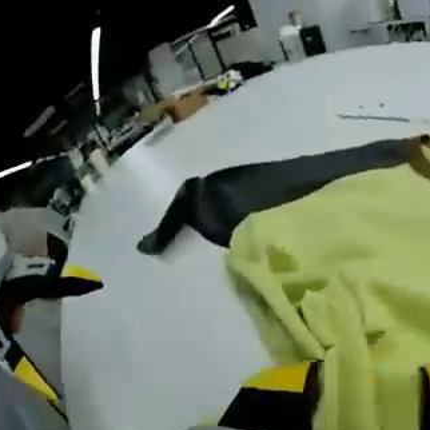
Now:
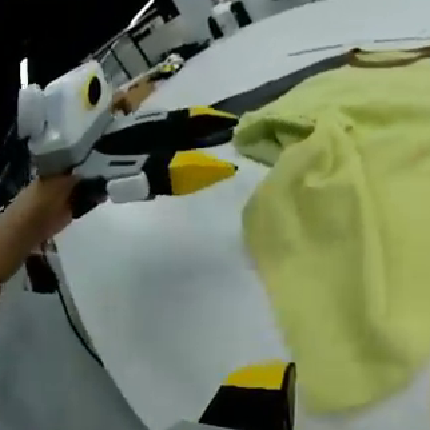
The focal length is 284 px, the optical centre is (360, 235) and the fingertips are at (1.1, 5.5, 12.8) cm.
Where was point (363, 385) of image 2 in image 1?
out of view
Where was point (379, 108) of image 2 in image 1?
out of view
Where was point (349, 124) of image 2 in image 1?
[380, 328]
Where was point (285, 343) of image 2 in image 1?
out of view
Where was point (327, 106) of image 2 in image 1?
[362, 253]
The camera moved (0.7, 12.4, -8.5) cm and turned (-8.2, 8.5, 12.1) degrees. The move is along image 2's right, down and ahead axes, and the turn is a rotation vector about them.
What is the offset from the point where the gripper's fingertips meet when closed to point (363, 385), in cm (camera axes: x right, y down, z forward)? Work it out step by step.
Same point in image 1: out of view, so can't triangulate
Depth by eye ≈ 13.5 cm
Right of the camera ≈ 0.1 cm
Down from the camera ≈ 7.9 cm
Offset = (right, down, depth) − fingertips = (0.1, 7.9, 13.5) − (1.1, 5.5, 12.8) = (-1.0, 2.4, 0.7) cm
Would closing now pinch that exact spot? no
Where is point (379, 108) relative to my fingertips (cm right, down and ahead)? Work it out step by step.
Same point in image 1: out of view, so can't triangulate
Depth by eye ≈ 24.4 cm
Right of the camera ≈ 1.8 cm
Down from the camera ≈ -11.8 cm
Offset = (right, down, depth) − fingertips = (1.8, -11.8, 24.4) − (1.1, 5.5, 12.8) = (0.7, -17.3, 11.6) cm
Would closing now pinch that exact spot? no
